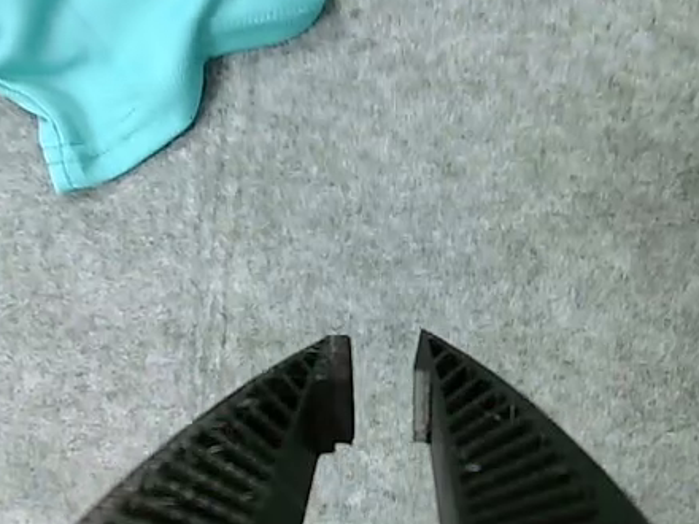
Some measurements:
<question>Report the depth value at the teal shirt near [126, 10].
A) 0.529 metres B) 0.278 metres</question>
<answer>B</answer>
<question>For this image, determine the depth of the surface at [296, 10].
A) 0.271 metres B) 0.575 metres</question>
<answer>A</answer>
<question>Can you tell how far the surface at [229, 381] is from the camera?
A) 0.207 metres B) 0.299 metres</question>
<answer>B</answer>
